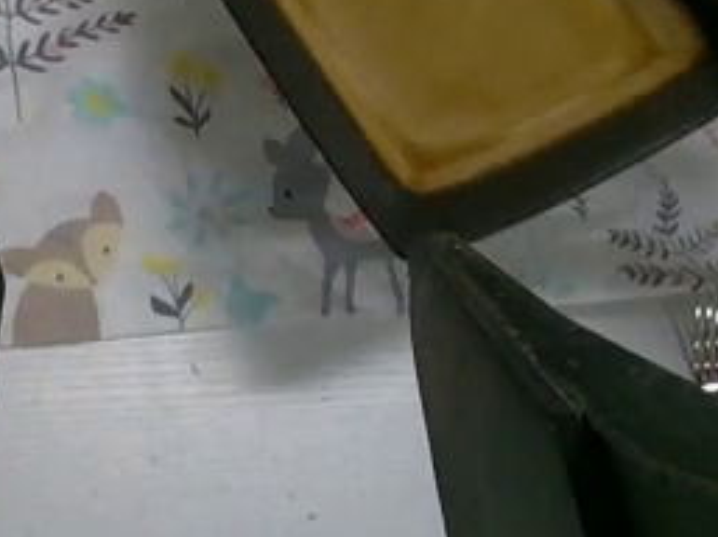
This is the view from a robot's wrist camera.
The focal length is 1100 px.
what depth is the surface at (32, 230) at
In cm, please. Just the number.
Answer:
44.0
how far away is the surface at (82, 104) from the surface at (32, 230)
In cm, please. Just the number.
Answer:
6.5
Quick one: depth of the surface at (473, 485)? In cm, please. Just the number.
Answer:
11.3
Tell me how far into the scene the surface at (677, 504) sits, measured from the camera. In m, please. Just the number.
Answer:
0.063
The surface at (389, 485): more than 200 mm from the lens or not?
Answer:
Yes
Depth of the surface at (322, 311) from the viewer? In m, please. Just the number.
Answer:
0.482
